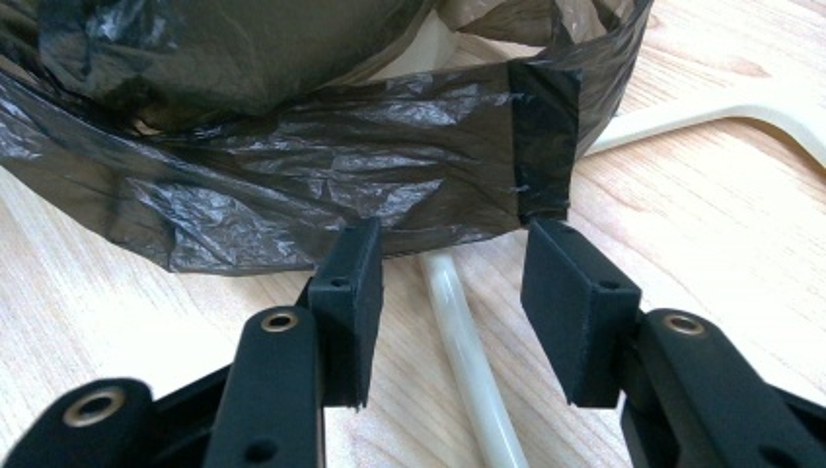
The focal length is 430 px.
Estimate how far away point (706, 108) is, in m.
0.16
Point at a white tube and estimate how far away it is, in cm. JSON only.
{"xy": [497, 439], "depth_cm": 12.3}
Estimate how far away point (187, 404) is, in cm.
6.1
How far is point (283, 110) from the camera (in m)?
0.10
